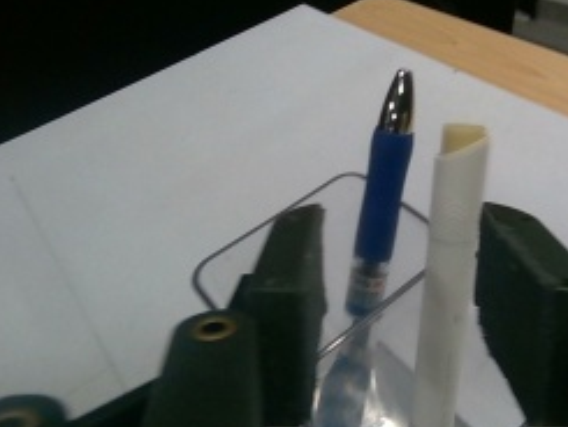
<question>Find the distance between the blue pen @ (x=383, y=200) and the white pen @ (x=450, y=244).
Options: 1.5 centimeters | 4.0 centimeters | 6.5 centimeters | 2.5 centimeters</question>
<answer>4.0 centimeters</answer>
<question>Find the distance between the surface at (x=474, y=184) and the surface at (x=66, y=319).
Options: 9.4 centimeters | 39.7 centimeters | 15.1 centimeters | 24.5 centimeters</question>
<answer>24.5 centimeters</answer>
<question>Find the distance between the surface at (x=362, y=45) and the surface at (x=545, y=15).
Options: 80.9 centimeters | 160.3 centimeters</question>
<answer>160.3 centimeters</answer>
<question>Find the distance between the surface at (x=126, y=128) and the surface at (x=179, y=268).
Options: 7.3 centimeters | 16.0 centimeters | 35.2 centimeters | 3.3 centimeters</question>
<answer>16.0 centimeters</answer>
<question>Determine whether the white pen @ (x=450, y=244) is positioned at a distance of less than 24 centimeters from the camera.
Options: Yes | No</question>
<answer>Yes</answer>
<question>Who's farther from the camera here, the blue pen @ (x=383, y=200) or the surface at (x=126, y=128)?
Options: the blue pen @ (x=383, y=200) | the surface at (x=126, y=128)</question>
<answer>the surface at (x=126, y=128)</answer>
